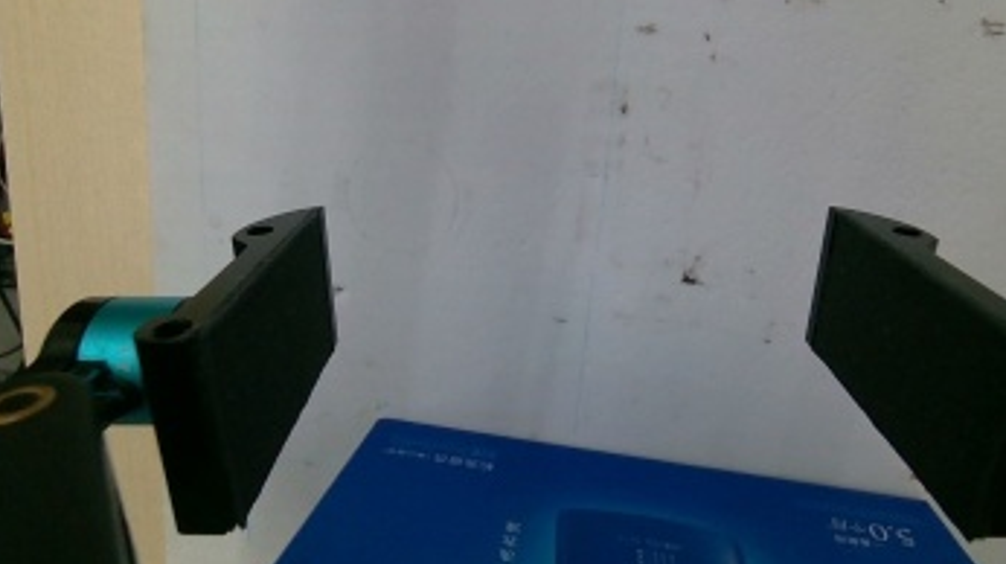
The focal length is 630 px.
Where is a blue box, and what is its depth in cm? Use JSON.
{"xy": [452, 504], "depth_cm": 24.0}
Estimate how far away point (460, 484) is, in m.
0.252
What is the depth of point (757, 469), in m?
0.279
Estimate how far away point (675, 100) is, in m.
0.250
